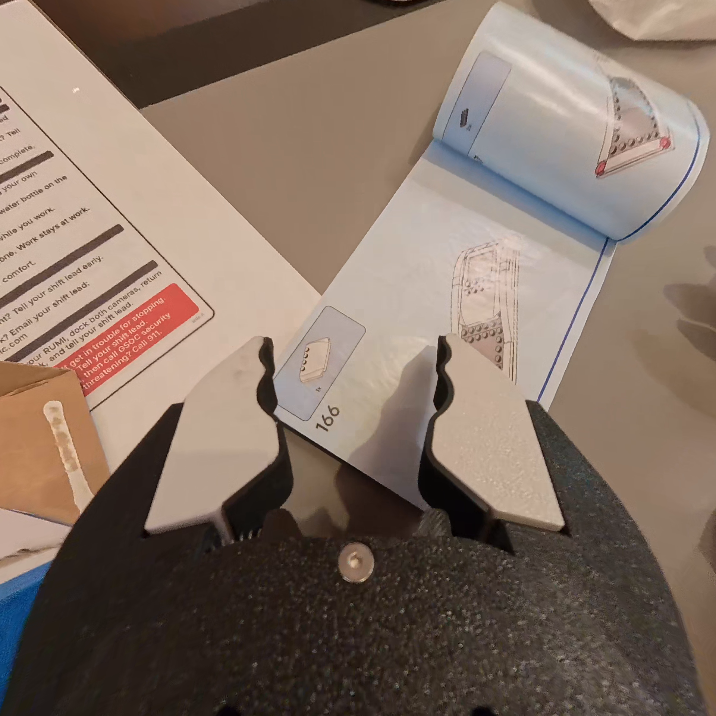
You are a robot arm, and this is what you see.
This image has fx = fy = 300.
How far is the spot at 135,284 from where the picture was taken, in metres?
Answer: around 0.149 m
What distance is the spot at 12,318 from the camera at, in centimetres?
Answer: around 13.9 cm
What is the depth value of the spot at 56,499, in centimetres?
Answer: around 12.2 cm
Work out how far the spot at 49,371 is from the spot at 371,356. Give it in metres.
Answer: around 0.141 m
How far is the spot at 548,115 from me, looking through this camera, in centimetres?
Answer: around 14.5 cm
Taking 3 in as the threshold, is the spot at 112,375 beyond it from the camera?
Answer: yes
